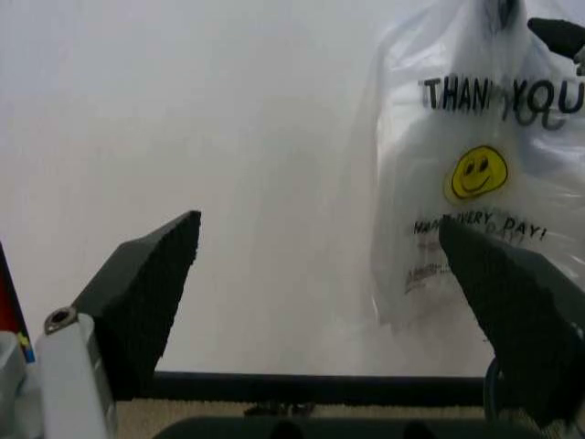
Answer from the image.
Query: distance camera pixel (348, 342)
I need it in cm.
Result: 55.0
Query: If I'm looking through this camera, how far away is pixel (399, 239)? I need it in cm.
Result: 40.1
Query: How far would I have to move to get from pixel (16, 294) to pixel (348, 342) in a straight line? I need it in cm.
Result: 61.0
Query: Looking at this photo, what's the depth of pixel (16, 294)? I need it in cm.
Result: 53.7
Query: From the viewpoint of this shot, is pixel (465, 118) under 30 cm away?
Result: No
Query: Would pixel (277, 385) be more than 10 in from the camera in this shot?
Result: Yes
